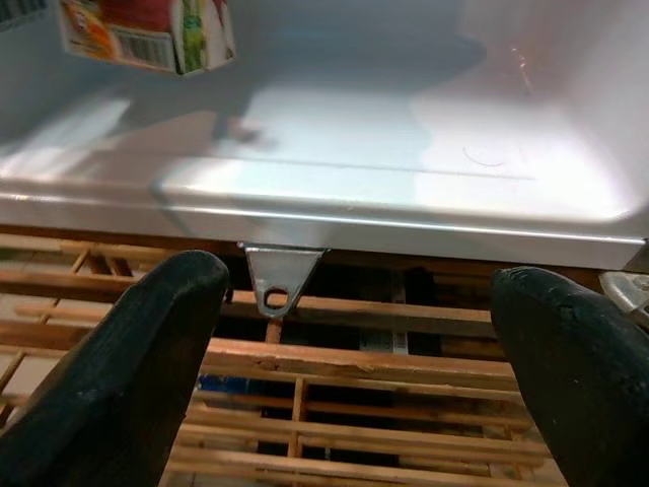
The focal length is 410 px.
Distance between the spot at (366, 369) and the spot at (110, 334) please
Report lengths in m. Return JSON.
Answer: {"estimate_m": 0.136}
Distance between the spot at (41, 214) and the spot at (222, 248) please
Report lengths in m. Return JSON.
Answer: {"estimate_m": 0.096}
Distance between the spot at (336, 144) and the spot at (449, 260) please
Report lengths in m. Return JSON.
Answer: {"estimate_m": 0.088}
